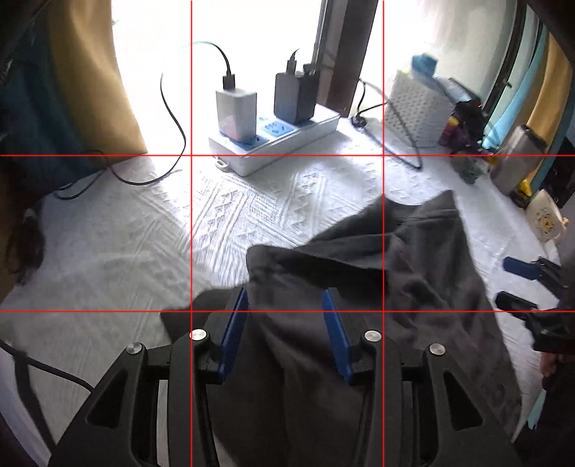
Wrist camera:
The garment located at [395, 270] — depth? 15.1 centimetres.
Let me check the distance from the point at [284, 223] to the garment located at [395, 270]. 10.8 centimetres.
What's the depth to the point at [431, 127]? 28.5 centimetres.
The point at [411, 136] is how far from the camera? 30.4 centimetres.
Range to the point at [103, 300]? 13.4 centimetres.
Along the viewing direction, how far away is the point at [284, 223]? 20.8 centimetres.
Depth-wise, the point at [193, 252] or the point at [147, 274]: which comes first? The point at [147, 274].
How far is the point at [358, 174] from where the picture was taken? 25.0 centimetres.
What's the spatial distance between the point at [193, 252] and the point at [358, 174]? 20.5 centimetres.
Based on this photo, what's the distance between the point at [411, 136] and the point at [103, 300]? 46.9 centimetres.
